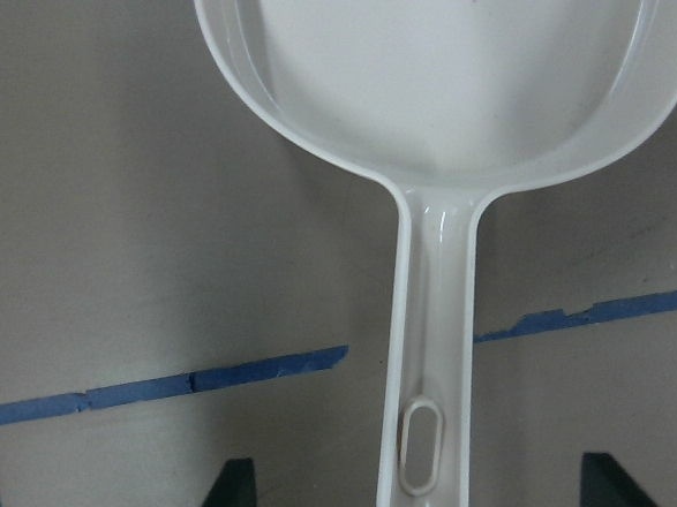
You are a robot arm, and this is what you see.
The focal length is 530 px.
The distance separating the handle located at (408, 478) from the fingertips is 3.6 cm.
